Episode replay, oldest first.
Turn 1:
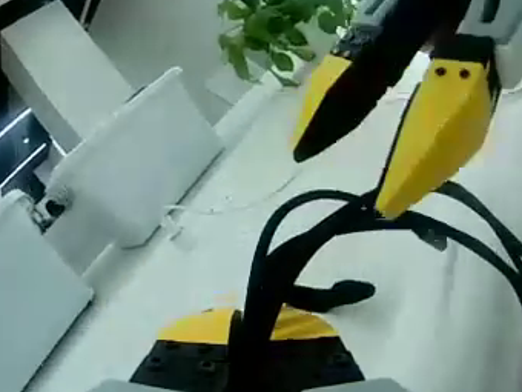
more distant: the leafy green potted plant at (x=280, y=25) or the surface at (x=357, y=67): The leafy green potted plant at (x=280, y=25)
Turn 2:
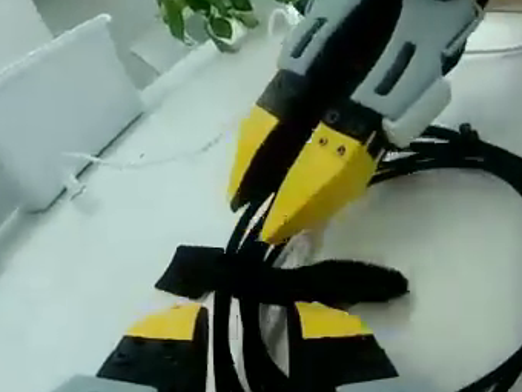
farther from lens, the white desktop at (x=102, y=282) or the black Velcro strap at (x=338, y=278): The white desktop
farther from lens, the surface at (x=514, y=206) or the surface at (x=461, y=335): The surface at (x=514, y=206)
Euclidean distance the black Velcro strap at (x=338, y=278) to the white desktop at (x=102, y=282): 7.6 inches
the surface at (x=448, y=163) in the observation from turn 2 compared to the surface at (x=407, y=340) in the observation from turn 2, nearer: The surface at (x=407, y=340) in the observation from turn 2
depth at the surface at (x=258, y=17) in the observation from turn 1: 27.7 inches
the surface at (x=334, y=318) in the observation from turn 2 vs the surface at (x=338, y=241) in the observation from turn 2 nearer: The surface at (x=334, y=318) in the observation from turn 2
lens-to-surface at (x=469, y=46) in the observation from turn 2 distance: 8.7 inches
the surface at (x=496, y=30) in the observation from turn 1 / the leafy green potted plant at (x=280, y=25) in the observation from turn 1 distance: 28.6 inches
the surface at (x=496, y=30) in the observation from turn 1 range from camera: 3.2 inches
